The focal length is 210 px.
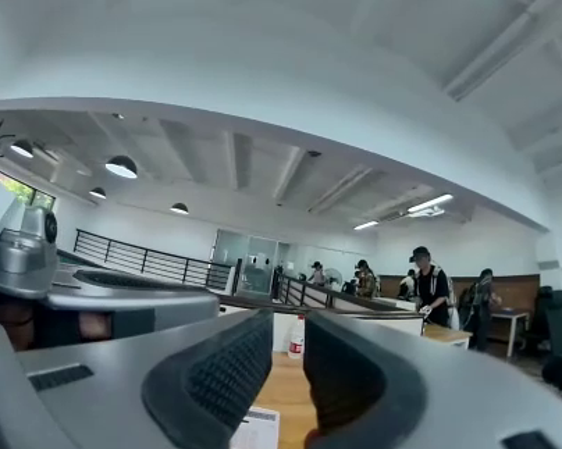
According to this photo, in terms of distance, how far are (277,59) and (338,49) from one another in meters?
0.667

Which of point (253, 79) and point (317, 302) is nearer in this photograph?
point (253, 79)

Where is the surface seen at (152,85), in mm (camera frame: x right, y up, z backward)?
(-944, 990, -1195)

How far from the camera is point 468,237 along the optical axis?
3.605 metres

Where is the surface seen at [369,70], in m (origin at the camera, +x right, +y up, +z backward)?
(0.832, 1.446, -1.581)

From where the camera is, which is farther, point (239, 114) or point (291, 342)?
point (239, 114)

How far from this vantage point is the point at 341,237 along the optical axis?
547.0 centimetres

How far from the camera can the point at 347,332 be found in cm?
8.3

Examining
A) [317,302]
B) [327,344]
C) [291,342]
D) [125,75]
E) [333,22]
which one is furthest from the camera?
[317,302]

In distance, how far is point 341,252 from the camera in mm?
5396

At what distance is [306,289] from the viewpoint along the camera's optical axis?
3945 mm

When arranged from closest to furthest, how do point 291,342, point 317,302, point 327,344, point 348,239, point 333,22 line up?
1. point 327,344
2. point 291,342
3. point 333,22
4. point 317,302
5. point 348,239

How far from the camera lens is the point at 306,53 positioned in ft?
4.855

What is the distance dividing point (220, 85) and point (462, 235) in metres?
5.219

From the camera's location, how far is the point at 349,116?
1.427 metres

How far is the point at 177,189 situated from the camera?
5127 millimetres

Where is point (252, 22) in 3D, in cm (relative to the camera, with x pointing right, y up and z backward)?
(-27.8, 184.8, -143.3)

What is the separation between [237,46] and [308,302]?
149.92 inches

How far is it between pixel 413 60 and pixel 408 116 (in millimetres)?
883

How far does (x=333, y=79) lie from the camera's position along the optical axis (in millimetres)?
1476

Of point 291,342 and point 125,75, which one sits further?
point 125,75

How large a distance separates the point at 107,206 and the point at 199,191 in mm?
2812

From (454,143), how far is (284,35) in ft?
6.401
